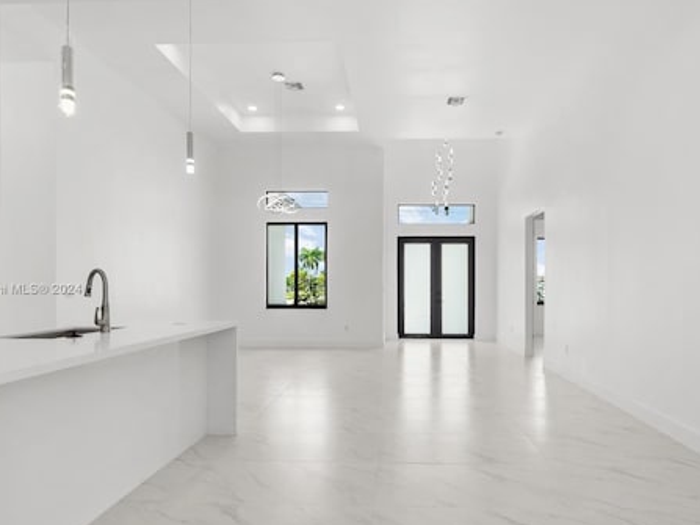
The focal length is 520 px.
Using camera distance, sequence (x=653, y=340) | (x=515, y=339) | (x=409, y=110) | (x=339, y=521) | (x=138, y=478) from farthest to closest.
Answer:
1. (x=515, y=339)
2. (x=409, y=110)
3. (x=653, y=340)
4. (x=138, y=478)
5. (x=339, y=521)

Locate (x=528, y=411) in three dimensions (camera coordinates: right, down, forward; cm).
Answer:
(157, 131, 442)

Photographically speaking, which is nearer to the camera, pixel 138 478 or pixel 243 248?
pixel 138 478

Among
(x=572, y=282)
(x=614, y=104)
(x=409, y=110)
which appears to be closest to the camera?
(x=614, y=104)

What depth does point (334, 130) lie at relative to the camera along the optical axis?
8571 millimetres

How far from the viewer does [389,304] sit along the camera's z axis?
11.3m

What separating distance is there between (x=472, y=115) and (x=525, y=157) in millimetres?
1521

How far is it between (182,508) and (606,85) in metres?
4.99

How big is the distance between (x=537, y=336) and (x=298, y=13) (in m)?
9.94

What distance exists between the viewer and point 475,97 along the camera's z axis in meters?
6.43

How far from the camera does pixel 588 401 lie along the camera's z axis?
472 centimetres

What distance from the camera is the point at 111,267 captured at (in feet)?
20.2

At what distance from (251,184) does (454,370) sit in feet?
17.0

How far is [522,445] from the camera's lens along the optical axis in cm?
343

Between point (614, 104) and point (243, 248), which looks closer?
point (614, 104)

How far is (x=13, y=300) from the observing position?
4.47 m

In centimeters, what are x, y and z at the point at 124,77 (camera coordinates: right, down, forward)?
(-262, -215, 641)

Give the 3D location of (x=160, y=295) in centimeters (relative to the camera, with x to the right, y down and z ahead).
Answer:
(-260, 47, 737)

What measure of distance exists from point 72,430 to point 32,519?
40cm

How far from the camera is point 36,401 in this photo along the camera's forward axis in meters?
2.15

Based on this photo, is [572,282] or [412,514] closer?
[412,514]

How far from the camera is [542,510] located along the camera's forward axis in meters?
2.42

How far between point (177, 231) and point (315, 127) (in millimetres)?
2719
